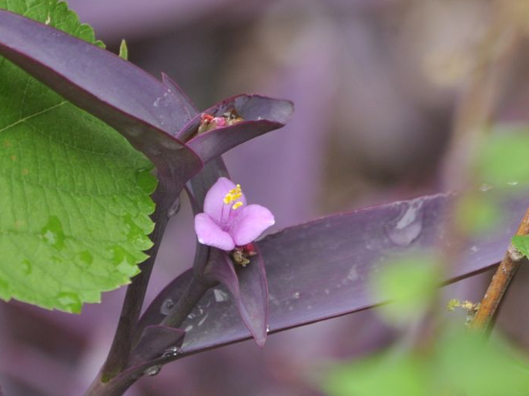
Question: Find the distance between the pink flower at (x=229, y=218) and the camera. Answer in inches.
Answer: 14.5

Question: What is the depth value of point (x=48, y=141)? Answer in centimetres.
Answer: 38.5

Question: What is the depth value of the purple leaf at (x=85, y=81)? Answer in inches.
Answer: 14.0

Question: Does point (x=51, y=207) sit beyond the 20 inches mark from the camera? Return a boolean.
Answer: False

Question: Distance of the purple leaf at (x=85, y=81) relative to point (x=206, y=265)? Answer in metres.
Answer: 0.056

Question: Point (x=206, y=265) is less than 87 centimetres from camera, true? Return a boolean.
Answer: True

